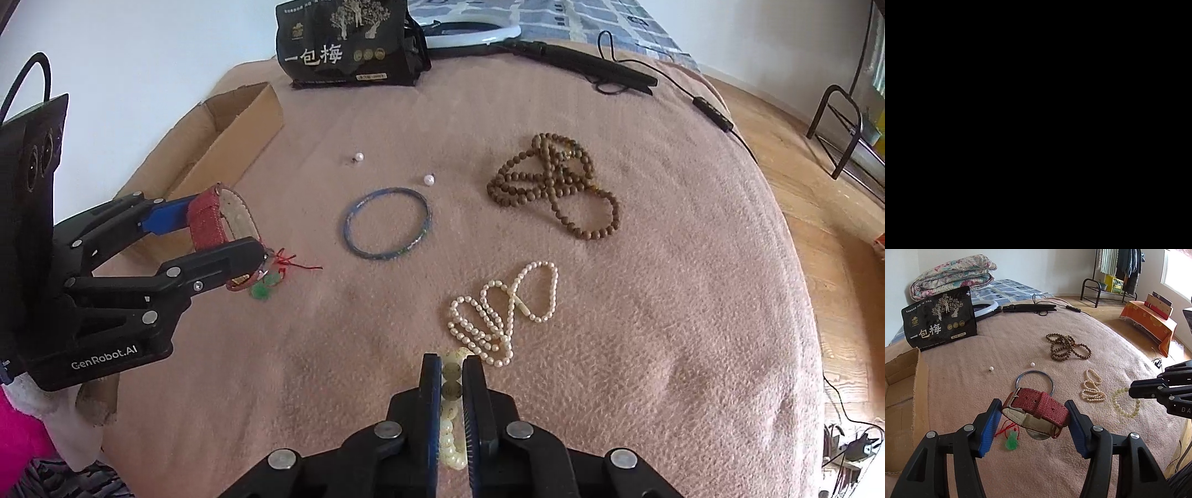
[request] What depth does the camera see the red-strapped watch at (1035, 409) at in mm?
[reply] 91 millimetres
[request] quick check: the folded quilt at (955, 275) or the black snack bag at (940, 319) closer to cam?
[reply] the black snack bag
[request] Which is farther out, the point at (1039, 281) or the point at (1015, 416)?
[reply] the point at (1039, 281)
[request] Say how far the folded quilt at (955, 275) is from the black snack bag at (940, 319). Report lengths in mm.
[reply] 808 millimetres
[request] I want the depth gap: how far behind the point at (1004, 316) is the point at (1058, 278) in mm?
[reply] 1152 millimetres
